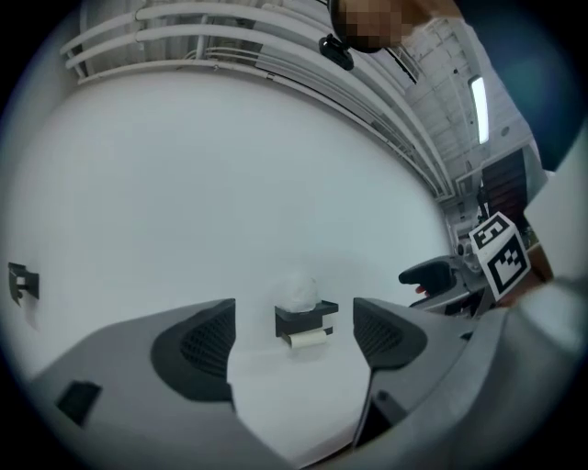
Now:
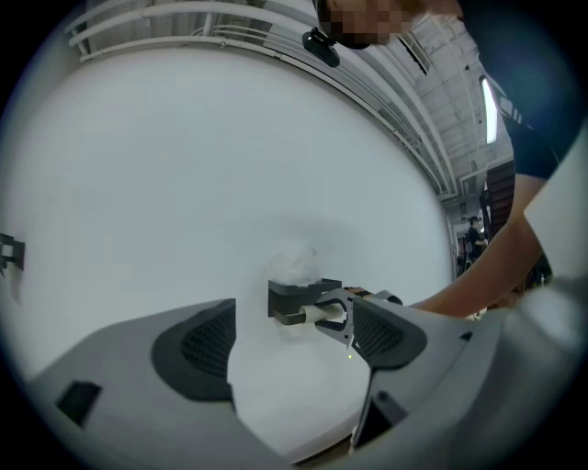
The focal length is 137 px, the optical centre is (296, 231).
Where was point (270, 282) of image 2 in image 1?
[276, 307]
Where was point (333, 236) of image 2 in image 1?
[329, 261]
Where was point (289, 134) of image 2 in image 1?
[286, 166]
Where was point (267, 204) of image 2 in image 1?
[270, 239]
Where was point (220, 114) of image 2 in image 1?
[219, 151]
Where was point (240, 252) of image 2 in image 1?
[249, 285]
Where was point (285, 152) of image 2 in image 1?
[282, 186]
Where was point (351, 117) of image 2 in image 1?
[344, 134]
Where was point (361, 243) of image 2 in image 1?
[356, 263]
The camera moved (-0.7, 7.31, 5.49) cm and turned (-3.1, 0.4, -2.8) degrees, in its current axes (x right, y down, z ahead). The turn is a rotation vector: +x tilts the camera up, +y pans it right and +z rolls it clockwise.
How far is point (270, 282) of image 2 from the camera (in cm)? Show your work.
Match in image 1: (276, 307)
Lens distortion: too large to triangulate
Estimated depth ≈ 31.6 cm
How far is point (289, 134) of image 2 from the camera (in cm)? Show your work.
Match in image 1: (286, 166)
Lens distortion: too large to triangulate
Estimated depth ≈ 46.3 cm
